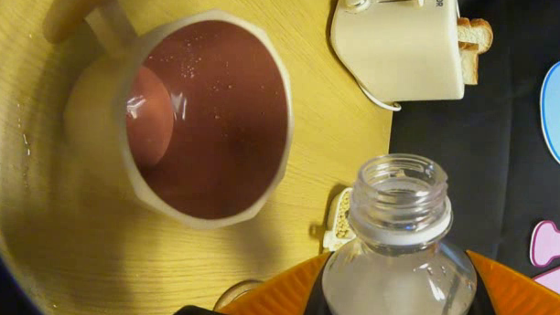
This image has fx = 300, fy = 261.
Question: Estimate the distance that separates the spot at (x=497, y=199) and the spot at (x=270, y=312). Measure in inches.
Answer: 22.1 inches.

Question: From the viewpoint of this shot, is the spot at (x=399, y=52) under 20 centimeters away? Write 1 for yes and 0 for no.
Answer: 0

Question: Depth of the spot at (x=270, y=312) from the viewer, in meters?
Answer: 0.099 meters.

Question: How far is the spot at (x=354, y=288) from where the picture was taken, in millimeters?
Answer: 103 millimeters.

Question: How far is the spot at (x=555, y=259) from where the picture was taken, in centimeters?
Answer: 36.8 centimeters.

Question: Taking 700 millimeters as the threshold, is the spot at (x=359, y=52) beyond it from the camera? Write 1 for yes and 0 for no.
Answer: 0

